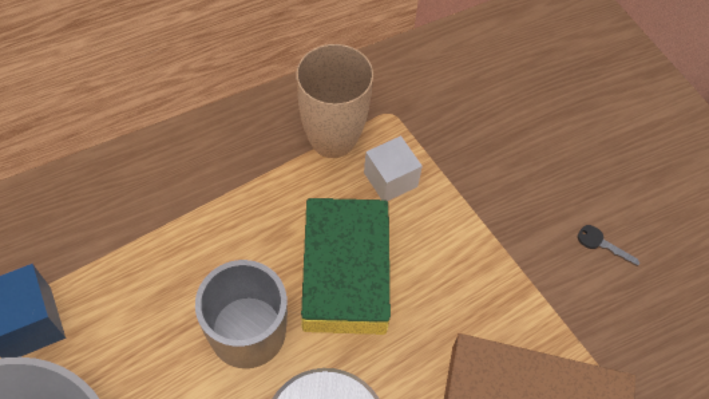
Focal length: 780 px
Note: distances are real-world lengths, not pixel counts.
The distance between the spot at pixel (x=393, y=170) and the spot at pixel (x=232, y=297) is 163 millimetres.
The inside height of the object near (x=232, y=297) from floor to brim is 55 millimetres.
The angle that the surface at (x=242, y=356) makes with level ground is 87 degrees.
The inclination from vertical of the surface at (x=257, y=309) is 90 degrees.
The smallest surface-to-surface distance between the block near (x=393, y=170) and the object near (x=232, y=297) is 124 millimetres.
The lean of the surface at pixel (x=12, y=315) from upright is 90 degrees.
